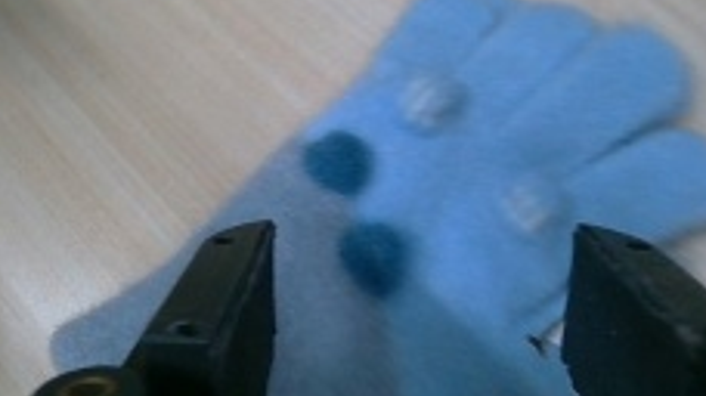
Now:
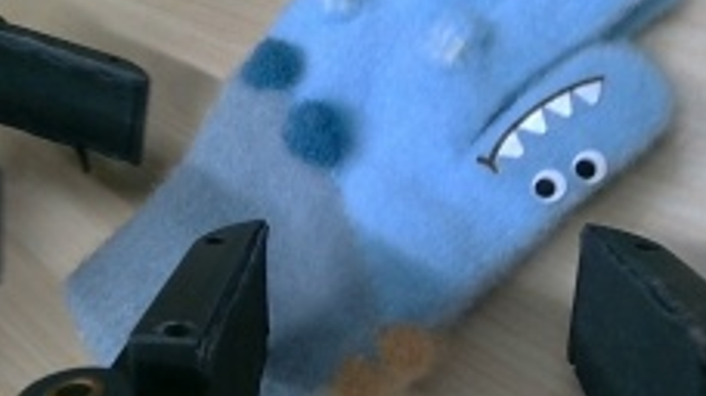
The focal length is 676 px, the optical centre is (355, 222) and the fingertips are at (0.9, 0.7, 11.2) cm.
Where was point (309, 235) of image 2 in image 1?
[345, 358]
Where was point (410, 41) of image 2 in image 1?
[488, 187]
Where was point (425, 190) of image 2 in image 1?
[478, 350]
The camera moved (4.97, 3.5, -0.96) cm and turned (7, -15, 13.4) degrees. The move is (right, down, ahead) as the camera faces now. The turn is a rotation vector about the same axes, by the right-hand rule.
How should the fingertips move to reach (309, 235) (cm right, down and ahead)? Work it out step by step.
Same point in image 1: (345, 358)
Lens distortion: small
With the camera's turn undone = (345, 358) rotated by (-7, 15, -13.4) degrees = (572, 430)
Parallax in x = 572 − 309 = 263 px
Pixels from centre = 572 − 355 = 217 px
Depth = (focal length × move right − pixels from centre × move ahead) / parallax = (676 × 4.97 − 217 × (-0.96)) / 263 = (3359.72 − (-208.32)) / 263 = 3568.04 / 263 = 13.6 cm
Right of the camera = (x − centre x) × depth / focal length = (309 − 355) × 13.6 / 676 = -0.9 cm
Down from the camera = (y − centre y) × depth / focal length = (235 − 222) × 13.6 / 676 = 0.3 cm
Offset = (right, down, depth) − fingertips = (-0.9, 0.3, 13.6) − (0.9, 0.7, 11.2) = (-1.8, -0.4, 2.4) cm
Between the fingers? no
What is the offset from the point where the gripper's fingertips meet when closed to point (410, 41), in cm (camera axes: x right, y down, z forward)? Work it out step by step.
Same point in image 1: (488, 187)
Lens distortion: small
With the camera's turn undone = (488, 187) rotated by (-7, 15, -13.4) degrees = (681, 215)
Parallax in x = 681 − 410 = 271 px
Pixels from centre = 681 − 355 = 326 px
Depth = (focal length × move right − pixels from centre × move ahead) / parallax = (676 × 4.97 − 326 × (-0.96)) / 271 = (3359.72 − (-312.96)) / 271 = 3672.68 / 271 = 13.6 cm
Right of the camera = (x − centre x) × depth / focal length = (410 − 355) × 13.6 / 676 = 1.1 cm
Down from the camera = (y − centre y) × depth / focal length = (41 − 222) × 13.6 / 676 = -3.6 cm
Offset = (right, down, depth) − fingertips = (1.1, -3.6, 13.6) − (0.9, 0.7, 11.2) = (0.2, -4.3, 2.4) cm
Between the fingers? no
